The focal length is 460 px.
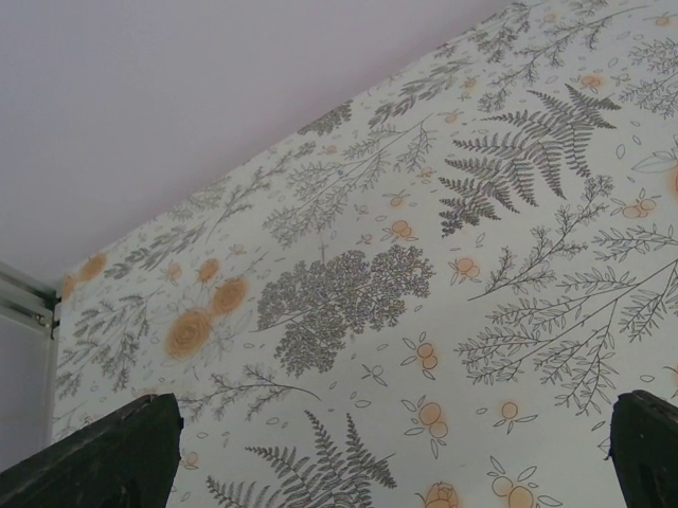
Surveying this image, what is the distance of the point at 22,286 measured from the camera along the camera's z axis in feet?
1.54

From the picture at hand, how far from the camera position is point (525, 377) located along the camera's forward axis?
0.24 metres

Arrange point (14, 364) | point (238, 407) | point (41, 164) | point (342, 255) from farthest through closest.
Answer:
point (14, 364), point (41, 164), point (342, 255), point (238, 407)

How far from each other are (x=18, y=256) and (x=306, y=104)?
1.003 feet

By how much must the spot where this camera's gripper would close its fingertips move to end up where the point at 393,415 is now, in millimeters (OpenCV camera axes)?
(20, 57, 162)

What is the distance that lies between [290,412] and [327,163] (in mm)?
208

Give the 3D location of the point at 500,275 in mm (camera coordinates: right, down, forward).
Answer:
(99, 13, 273)

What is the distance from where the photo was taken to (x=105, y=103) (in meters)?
0.38

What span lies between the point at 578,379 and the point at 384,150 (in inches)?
9.04

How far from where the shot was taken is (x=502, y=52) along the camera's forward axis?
381 millimetres

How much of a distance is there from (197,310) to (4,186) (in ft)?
0.65

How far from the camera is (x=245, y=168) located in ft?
1.44

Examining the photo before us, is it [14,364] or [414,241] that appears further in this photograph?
[14,364]

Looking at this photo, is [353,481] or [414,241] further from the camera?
[414,241]

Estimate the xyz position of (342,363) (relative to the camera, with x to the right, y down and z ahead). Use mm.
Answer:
(3, 68, 288)

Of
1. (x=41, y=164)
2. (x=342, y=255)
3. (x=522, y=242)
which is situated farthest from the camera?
(x=41, y=164)

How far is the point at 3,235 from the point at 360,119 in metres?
0.34

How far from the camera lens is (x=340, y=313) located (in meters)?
0.31

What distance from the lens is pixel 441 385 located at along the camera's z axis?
25.4 cm

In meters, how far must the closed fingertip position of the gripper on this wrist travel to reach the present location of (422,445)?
0.17

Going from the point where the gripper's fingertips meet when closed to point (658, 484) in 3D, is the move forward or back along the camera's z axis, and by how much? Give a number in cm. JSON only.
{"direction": "back", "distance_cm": 2.1}

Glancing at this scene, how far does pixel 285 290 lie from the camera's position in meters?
0.34

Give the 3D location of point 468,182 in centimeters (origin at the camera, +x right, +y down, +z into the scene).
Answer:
(9.4, -5.1, 32.2)

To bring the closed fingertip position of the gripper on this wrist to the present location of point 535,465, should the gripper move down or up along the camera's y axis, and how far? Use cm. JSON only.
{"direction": "down", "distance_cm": 6.8}

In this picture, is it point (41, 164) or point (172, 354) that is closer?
point (172, 354)

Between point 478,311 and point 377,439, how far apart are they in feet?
0.31

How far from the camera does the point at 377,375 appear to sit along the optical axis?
0.897 ft
